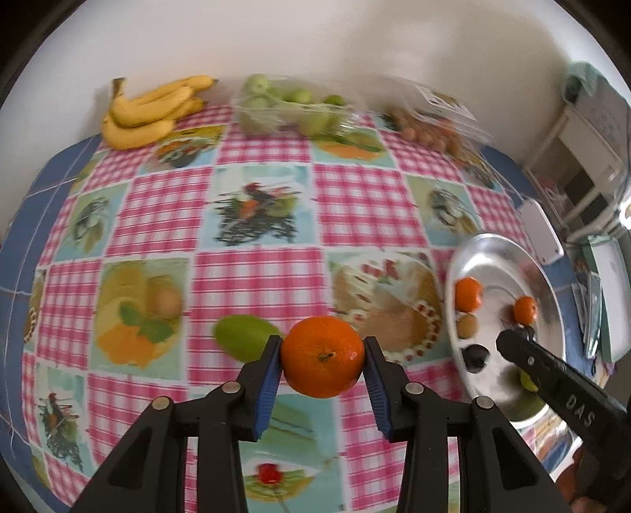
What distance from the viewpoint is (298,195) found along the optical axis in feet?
0.839

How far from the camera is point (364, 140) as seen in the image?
1.079 ft

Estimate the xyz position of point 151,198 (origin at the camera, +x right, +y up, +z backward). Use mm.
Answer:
(-203, 96, -229)

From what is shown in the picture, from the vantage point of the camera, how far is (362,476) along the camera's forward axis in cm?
14.6

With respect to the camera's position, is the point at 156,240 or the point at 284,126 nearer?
the point at 156,240

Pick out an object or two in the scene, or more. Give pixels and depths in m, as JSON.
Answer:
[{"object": "orange mandarin", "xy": [323, 355], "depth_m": 0.095}, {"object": "brown fruit", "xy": [167, 301], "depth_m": 0.170}, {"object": "metal tray", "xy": [492, 253], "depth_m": 0.252}, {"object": "green mango", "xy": [243, 342], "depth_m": 0.157}]

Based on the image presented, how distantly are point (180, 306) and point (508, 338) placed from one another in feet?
0.846

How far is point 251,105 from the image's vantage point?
9.65 inches

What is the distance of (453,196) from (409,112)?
0.145 m

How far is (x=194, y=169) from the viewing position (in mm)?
254

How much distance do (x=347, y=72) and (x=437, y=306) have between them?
410mm

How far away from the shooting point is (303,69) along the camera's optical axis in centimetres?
30.5

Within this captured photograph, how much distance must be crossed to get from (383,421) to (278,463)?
0.439ft

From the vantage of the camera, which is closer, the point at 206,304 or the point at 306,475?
the point at 306,475

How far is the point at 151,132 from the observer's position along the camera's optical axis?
0.843 feet

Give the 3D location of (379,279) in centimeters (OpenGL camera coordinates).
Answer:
(5.7, -0.2, -22.6)

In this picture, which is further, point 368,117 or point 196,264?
point 368,117

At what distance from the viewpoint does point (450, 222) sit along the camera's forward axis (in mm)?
278
